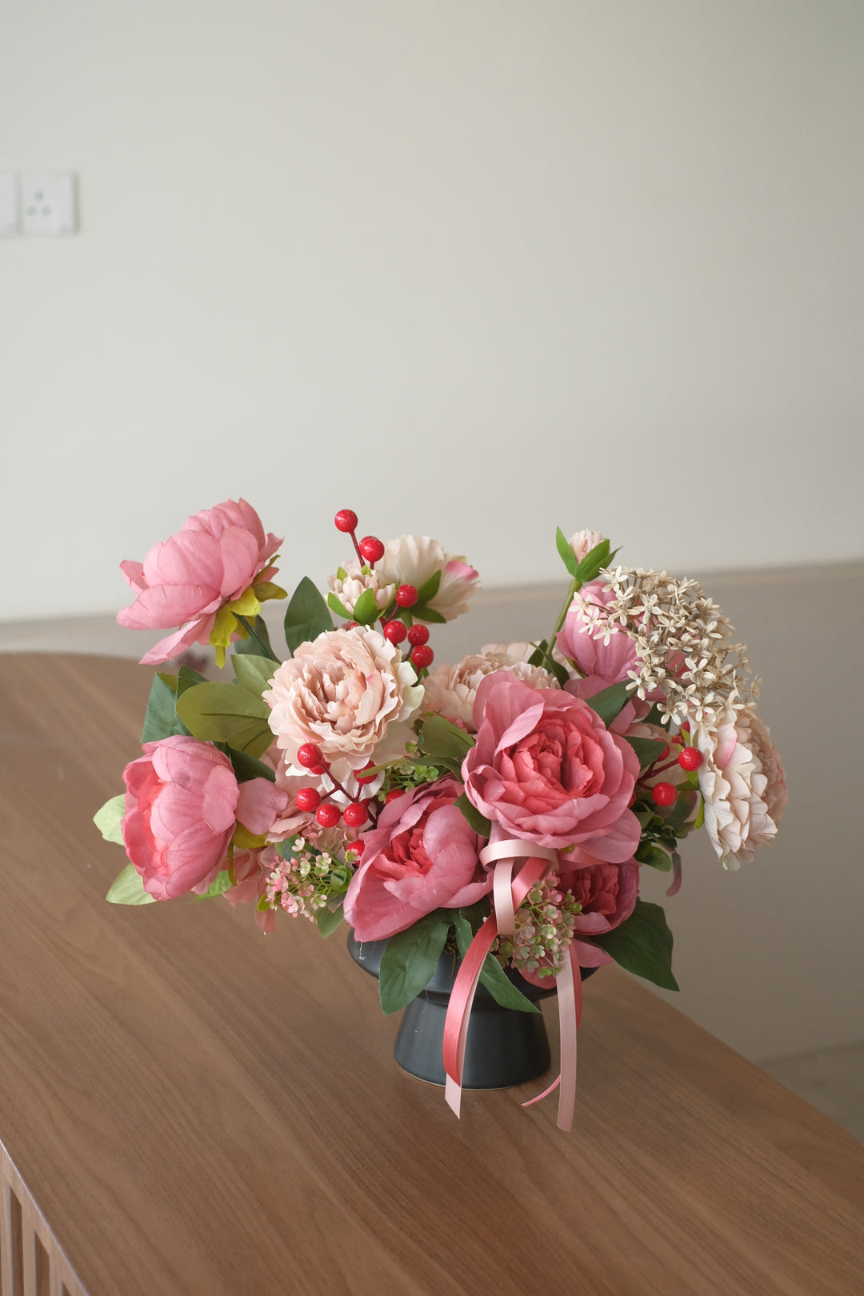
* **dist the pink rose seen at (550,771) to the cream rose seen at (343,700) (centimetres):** 12.3
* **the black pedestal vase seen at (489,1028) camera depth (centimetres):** 116.2
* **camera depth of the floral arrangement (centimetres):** 105.8
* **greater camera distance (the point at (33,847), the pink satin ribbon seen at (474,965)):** point at (33,847)
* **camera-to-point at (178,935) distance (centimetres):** 139.3
